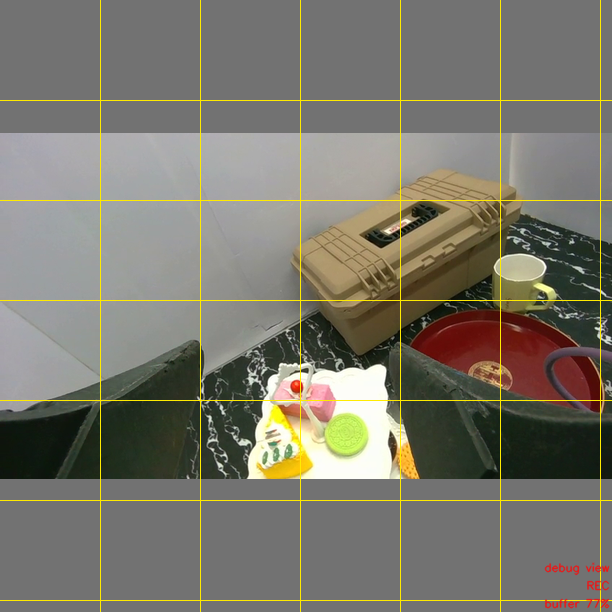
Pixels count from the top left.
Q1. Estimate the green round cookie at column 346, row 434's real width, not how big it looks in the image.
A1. about 4.4 cm

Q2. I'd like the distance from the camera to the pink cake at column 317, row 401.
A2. about 32.4 cm

